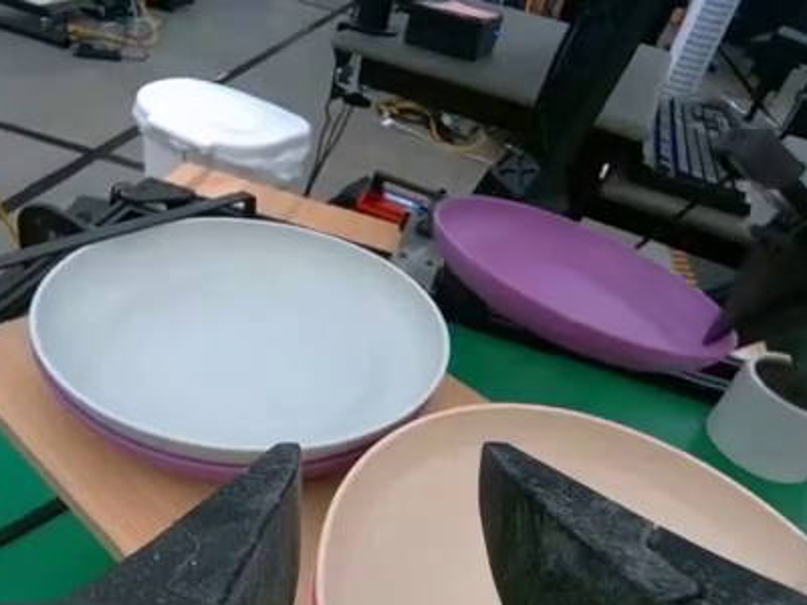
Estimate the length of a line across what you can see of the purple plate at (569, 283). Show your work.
Physical size ≈ 19.7 cm
Edges: (435, 216), (718, 358)
Apparent size = √((718 - 435)² + (358 - 216)²) = 317 px
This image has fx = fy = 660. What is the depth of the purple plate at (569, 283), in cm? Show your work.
Depth = focal length × physical size / apparent size = 660 × 19.7 / 317 = 41.0 cm
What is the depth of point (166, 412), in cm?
30.2
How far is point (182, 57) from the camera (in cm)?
384.0
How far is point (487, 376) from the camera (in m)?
0.602
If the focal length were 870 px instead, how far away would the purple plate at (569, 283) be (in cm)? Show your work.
Depth = focal length × physical size / apparent size = 870 × 19.7 / 317 = 54.1 cm
